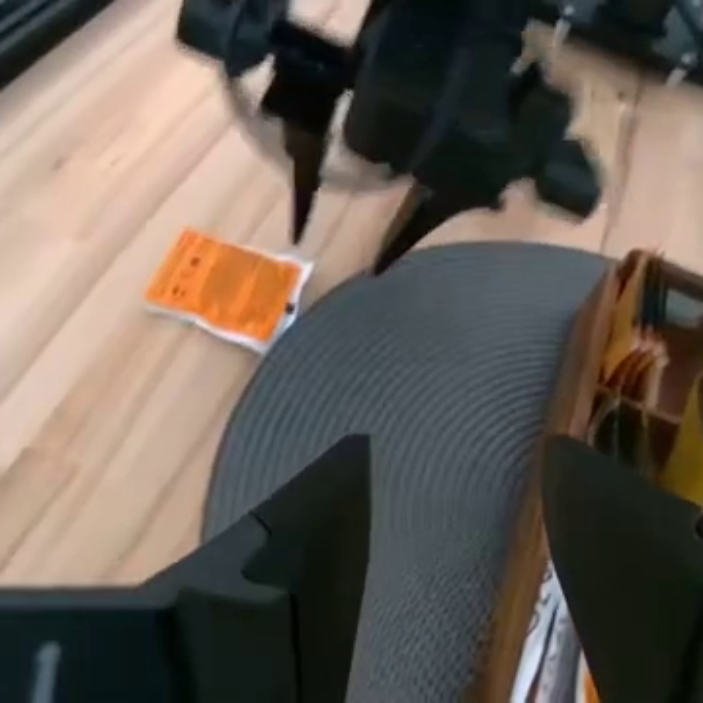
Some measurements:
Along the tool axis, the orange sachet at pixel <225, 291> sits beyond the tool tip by 23 centimetres.
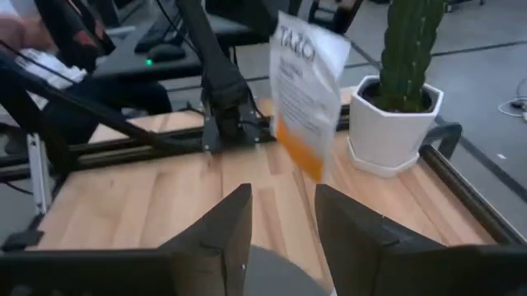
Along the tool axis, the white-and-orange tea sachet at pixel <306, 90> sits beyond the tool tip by 6 centimetres.
